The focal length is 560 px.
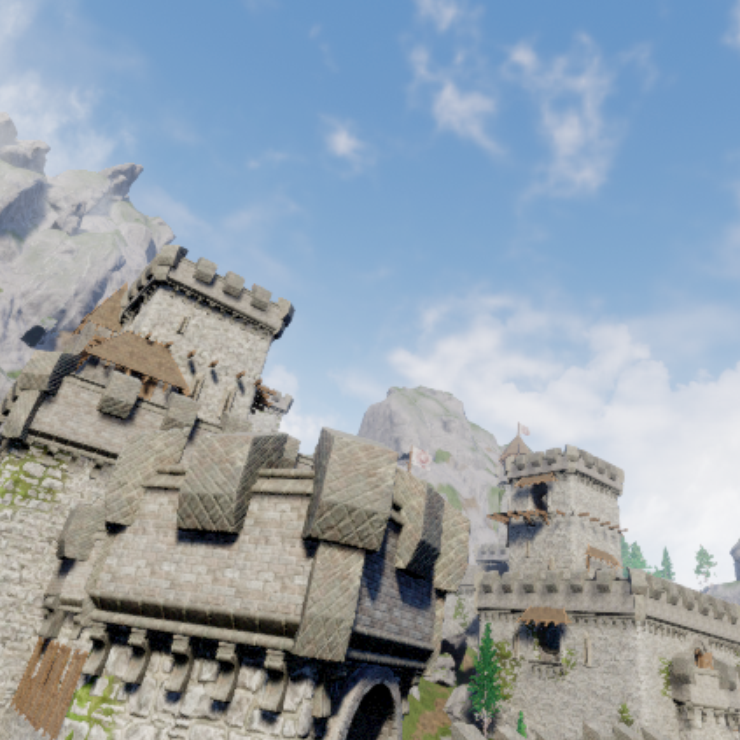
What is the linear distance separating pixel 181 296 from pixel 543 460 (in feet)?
162

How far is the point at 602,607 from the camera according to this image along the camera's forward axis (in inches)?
2131

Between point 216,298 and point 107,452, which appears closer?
point 107,452

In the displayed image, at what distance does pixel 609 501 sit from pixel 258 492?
70159 mm

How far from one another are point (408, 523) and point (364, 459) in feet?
8.14

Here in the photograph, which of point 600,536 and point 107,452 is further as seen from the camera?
point 600,536

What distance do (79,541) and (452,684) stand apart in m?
59.1

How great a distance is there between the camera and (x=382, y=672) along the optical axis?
12.3 m

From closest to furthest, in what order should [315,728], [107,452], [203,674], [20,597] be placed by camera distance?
[315,728] < [203,674] < [20,597] < [107,452]

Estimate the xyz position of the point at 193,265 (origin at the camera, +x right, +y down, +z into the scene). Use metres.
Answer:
(-14.00, -8.60, 45.70)

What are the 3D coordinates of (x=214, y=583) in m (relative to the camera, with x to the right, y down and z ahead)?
(-2.80, 3.86, 11.32)

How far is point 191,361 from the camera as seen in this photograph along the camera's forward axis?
44278 mm

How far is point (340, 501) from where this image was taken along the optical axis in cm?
1065

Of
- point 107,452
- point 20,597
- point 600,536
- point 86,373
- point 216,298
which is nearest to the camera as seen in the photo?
point 20,597

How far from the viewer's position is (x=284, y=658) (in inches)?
408

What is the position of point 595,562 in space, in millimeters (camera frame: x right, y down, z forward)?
(26714, 22239, 67025)

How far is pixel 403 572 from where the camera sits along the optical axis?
1286 centimetres

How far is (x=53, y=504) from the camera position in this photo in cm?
2641

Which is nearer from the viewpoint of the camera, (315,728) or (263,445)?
(315,728)

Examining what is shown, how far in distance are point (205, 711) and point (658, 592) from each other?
53.3m

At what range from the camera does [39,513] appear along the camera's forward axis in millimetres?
26070

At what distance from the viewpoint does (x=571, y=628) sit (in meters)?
56.6

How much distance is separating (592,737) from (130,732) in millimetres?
30402
